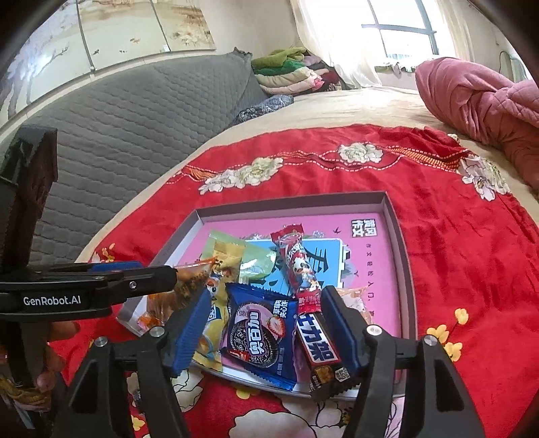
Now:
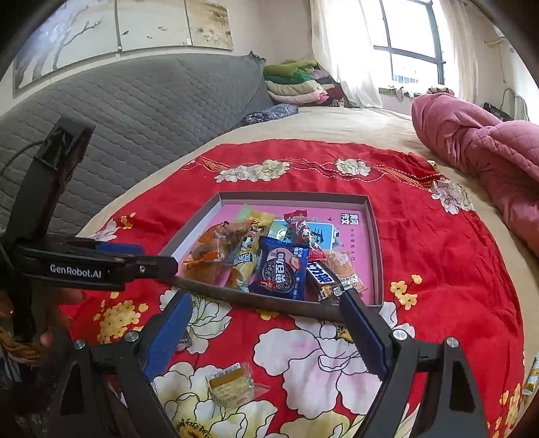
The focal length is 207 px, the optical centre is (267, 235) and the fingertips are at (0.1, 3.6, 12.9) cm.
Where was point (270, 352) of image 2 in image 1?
out of view
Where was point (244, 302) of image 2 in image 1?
[213, 374]
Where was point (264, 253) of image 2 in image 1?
[232, 310]
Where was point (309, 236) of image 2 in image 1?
[302, 271]
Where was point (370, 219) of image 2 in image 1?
[392, 225]
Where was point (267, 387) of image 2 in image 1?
out of view
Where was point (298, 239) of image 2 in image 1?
[289, 273]
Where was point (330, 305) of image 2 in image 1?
[330, 396]
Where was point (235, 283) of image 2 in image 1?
[201, 349]
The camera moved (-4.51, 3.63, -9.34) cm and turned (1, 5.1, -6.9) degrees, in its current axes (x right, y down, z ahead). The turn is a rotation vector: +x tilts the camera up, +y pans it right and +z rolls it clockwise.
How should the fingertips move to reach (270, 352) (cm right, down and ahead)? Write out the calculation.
Match in image 1: out of view, so can't triangulate
Depth ≈ 18.8 cm
Right of the camera ≈ 0.3 cm
Down from the camera ≈ 12.0 cm
From the fingertips = (right, down, depth) - fingertips = (0.3, 12.0, 18.8) - (0.1, 3.6, 12.9) = (0.2, 8.4, 5.9) cm
Is that point where the fingertips would close? no
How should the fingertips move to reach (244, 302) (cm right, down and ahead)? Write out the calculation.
Match in image 1: (213, 374)
Lens distortion: too large to triangulate
Depth ≈ 22.9 cm
Right of the camera ≈ -2.7 cm
Down from the camera ≈ 7.7 cm
From the fingertips = (right, down, depth) - fingertips = (-2.7, 7.7, 22.9) - (0.1, 3.6, 12.9) = (-2.8, 4.1, 10.0) cm
Is that point where the fingertips would close? no
